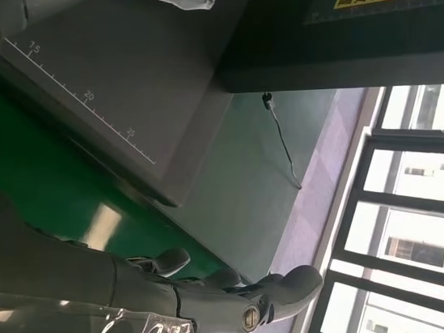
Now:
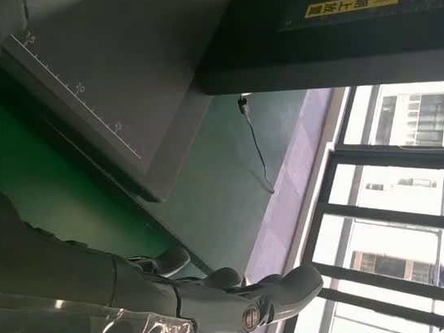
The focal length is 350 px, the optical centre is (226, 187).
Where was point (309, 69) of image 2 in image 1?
[335, 68]
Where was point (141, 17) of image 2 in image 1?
[154, 15]
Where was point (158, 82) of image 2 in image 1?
[173, 83]
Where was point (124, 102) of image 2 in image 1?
[136, 107]
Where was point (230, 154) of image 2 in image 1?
[253, 151]
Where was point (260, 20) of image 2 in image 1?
[285, 12]
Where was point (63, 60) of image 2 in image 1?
[70, 68]
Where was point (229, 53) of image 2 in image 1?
[250, 49]
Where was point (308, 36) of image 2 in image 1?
[336, 31]
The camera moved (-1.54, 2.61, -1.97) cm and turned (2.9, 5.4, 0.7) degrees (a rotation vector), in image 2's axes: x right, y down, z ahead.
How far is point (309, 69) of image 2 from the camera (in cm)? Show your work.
In image 1: (335, 68)
Lens distortion: small
Without the rotation = (335, 68) rotated by (-2.9, -5.4, -0.7) degrees = (297, 89)
Shift in y = 89 − 69 = 20 px
Pixels from centre = 89 − 187 = -98 px
Depth = (focal length × move down − pixels from centre × move ahead) ÷ shift = (350 × 2.61 − (-98) × (-1.97)) ÷ 20 = (913.5 − 193.06) ÷ 20 = 720.44 ÷ 20 = 36.0 cm
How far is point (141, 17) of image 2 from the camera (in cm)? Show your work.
In image 1: (154, 15)
Lens distortion: small
Without the rotation = (154, 15) rotated by (-2.9, -5.4, -0.7) degrees = (119, 34)
Shift in x = 119 − 141 = -22 px
Pixels from centre = 119 − 226 = -107 px
Depth = (focal length × move right − pixels from centre × move ahead) ÷ shift = (350 × (-1.54) − (-107) × (-1.97)) ÷ (-22) = (-539 − 210.79) ÷ (-22) = -749.79 ÷ (-22) = 34.1 cm
